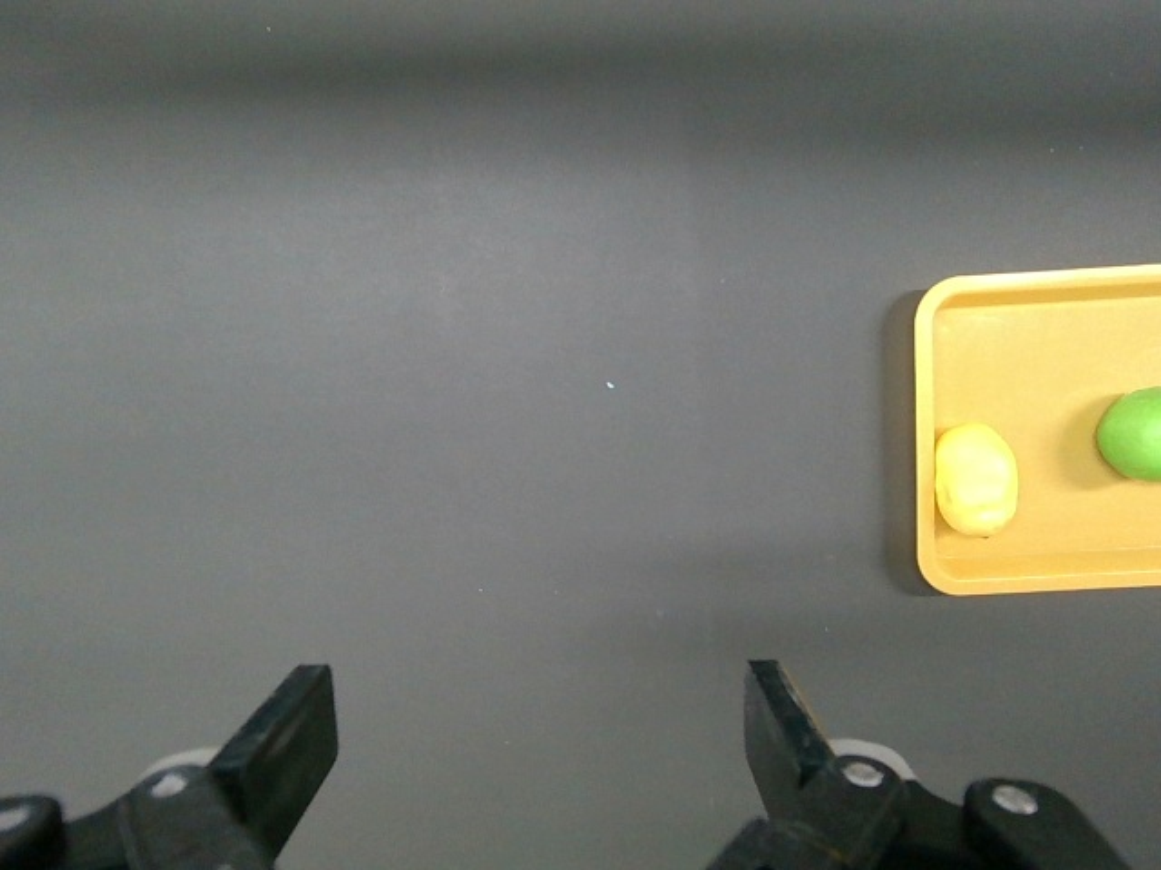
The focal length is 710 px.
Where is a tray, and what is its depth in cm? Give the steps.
Location: (1025, 354)
Endpoints: (1037, 272), (1040, 589)
Span in pixels = √((1040 - 1037)² + (589 - 272)²) = 317 px
True span ≈ 26.4 cm
Depth = focal length · true span / span in pixels = 710 · 26.4 / 317 = 59.1 cm
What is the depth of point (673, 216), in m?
0.591
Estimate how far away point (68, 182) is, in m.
0.603
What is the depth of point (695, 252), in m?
0.593
